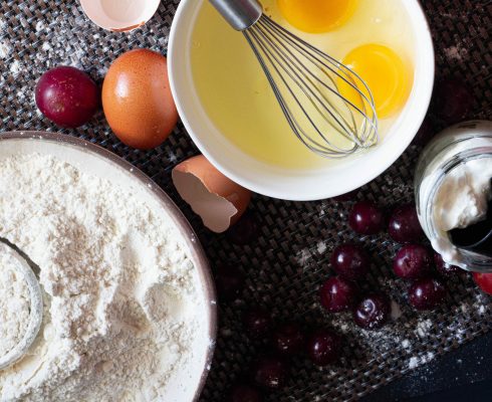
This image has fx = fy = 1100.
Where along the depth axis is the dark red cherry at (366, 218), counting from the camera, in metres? about 0.636m
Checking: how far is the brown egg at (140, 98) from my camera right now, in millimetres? about 605mm
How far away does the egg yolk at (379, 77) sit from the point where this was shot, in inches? about 23.6in
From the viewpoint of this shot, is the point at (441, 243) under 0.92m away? yep
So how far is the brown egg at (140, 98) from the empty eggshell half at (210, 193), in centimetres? about 7.1cm
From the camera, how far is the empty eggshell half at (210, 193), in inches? about 25.1in
